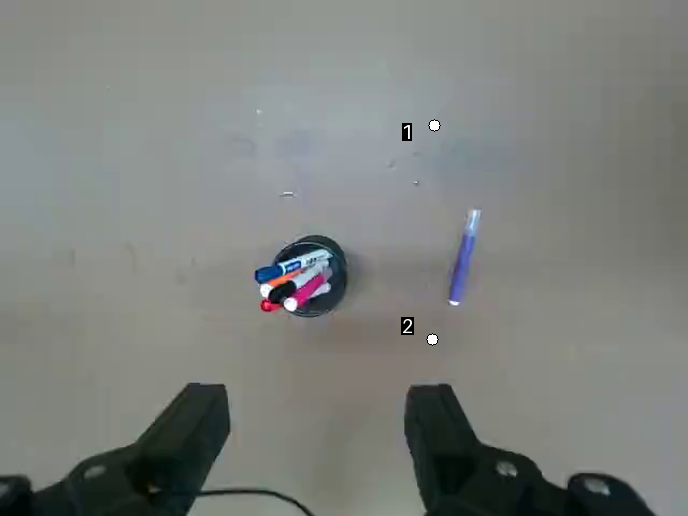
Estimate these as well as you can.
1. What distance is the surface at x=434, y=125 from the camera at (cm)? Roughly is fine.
54 cm.
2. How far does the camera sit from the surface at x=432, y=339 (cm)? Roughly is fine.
59 cm.
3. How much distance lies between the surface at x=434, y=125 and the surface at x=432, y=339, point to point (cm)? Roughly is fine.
29 cm.
